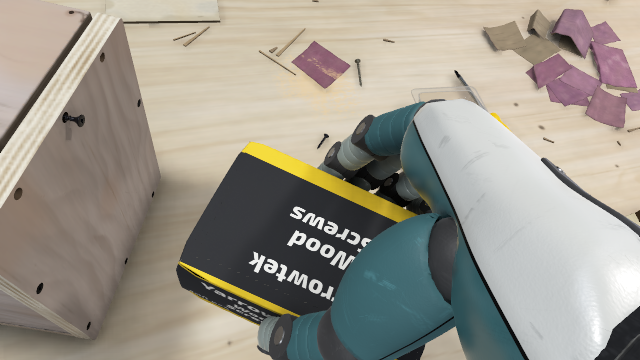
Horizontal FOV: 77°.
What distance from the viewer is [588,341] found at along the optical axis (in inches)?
2.48

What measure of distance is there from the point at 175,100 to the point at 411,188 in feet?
1.283

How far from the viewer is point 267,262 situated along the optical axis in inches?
6.75

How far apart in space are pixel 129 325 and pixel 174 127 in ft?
0.746

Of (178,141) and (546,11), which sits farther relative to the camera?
(546,11)

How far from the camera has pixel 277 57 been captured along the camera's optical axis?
22.69 inches

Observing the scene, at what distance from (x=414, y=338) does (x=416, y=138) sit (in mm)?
59

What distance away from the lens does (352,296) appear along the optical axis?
108mm

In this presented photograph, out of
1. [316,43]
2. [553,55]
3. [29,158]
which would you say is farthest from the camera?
[553,55]

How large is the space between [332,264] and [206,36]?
0.492m

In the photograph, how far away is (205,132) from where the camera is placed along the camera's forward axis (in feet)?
1.599

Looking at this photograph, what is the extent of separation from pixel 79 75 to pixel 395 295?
23.2 cm

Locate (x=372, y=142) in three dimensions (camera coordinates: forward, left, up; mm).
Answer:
(171, -22, 16)

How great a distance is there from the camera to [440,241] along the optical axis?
96mm

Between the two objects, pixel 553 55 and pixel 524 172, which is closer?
pixel 524 172

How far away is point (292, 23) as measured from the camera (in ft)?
2.037

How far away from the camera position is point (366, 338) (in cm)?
10.8

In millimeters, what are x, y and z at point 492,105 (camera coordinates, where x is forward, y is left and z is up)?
(604, -257, 111)

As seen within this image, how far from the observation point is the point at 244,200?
0.182 metres

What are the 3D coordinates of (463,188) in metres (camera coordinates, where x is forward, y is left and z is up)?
(0.098, -0.035, -0.002)

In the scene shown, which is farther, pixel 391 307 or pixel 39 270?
pixel 39 270

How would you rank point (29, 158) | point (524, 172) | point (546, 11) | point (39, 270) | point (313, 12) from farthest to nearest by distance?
point (546, 11) > point (313, 12) > point (39, 270) > point (29, 158) > point (524, 172)
